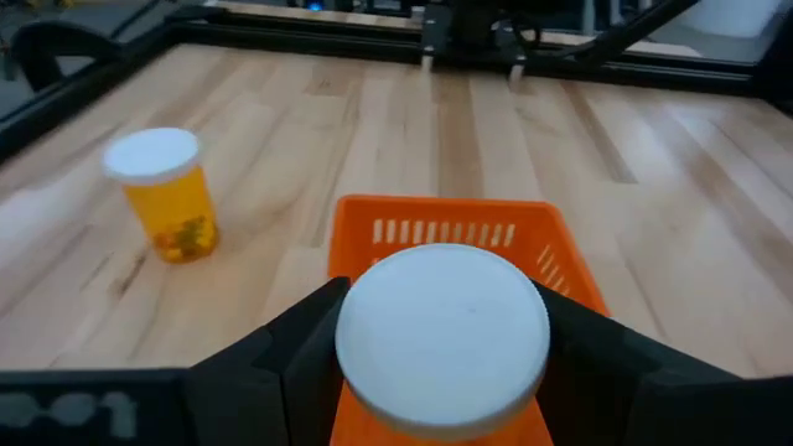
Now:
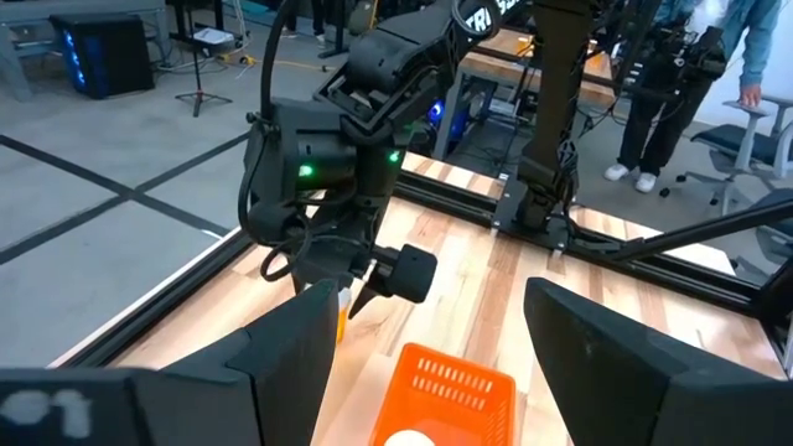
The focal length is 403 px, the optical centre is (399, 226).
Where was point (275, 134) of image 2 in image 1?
moved
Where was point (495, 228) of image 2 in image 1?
[428, 56]
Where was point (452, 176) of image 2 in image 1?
[353, 19]
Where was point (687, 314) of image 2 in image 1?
[689, 107]
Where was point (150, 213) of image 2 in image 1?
out of view
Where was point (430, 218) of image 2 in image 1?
[332, 66]
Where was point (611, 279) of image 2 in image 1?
[591, 89]
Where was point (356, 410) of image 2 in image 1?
hidden
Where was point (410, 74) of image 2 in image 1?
moved
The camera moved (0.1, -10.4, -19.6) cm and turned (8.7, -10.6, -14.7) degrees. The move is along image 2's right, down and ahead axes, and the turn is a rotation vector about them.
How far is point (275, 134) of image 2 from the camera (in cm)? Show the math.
In image 1: it moved, so can't triangulate
Depth by eye ~ 27.1 cm
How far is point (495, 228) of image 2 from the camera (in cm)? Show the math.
In image 1: (428, 56)
Lens distortion: small
Corrected for the turn = (428, 56) rotated by (-8.7, 10.6, 14.7) degrees = (536, 141)
Parallax in y = 141 - 228 = -87 px
Pixels from centre = 141 - 226 = -85 px
Depth = (focal length * move down - pixels from centre * move ahead) / parallax = (403 * (-10.4) - (-85) * (-19.6)) / (-87) = (-4191.2 - 1666) / (-87) = -5857.2 / (-87) = 67.3 cm
